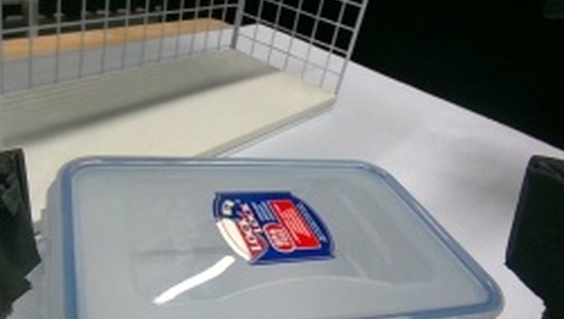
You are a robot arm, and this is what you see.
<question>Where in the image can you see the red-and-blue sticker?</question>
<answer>(273,228)</answer>
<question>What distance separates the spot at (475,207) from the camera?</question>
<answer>17.6 inches</answer>
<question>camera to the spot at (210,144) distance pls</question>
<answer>15.6 inches</answer>
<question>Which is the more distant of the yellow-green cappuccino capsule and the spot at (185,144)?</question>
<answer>not in the image</answer>
